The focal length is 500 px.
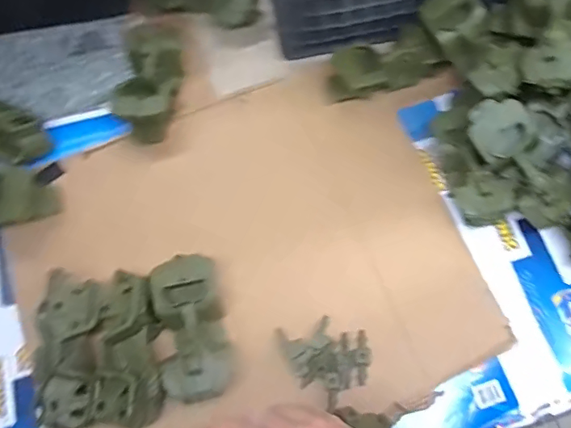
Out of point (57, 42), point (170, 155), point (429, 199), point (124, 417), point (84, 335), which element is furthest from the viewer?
point (57, 42)

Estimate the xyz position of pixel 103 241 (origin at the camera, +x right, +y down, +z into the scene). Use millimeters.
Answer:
(-249, 41, 766)

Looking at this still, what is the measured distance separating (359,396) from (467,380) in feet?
0.46

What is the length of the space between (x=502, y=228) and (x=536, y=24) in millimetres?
279

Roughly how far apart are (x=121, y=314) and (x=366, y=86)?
0.45m

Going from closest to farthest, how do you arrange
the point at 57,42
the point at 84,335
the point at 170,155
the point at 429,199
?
the point at 84,335 → the point at 429,199 → the point at 170,155 → the point at 57,42

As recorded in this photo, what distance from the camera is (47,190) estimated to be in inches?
30.52

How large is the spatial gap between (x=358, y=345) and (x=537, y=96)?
0.42 metres

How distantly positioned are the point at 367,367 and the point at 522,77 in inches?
16.99

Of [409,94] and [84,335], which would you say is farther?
[409,94]

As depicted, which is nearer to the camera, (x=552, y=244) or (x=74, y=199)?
(x=552, y=244)

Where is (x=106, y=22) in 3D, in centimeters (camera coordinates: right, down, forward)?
(-29.2, -32.2, 92.9)

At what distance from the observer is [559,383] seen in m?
0.58

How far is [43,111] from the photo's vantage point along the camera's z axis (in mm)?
872

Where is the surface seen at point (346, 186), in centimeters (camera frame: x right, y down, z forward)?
(9.5, -4.0, 74.5)

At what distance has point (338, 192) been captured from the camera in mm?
746

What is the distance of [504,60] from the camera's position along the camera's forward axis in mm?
633

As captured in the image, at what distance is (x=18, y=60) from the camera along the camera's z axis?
3.033ft

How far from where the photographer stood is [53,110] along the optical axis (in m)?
0.88

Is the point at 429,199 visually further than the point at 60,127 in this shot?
No

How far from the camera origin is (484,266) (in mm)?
671

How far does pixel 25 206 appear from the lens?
77.4 cm
